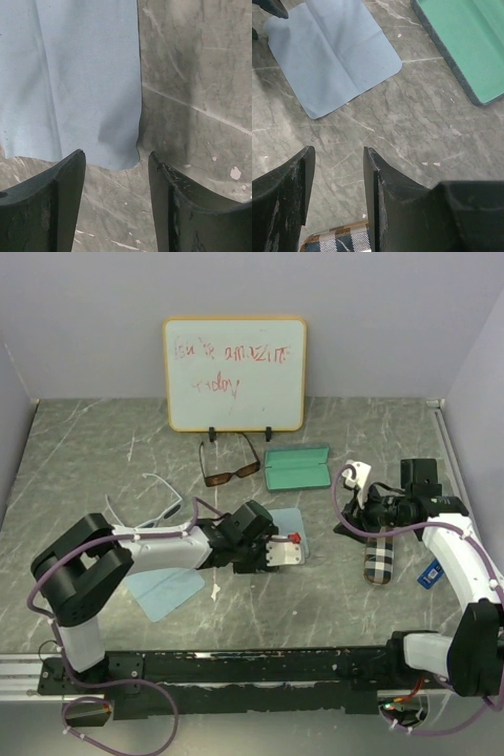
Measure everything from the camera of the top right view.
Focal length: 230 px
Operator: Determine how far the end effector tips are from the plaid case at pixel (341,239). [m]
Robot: 0.128
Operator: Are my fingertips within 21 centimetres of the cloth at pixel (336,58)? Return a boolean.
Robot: true
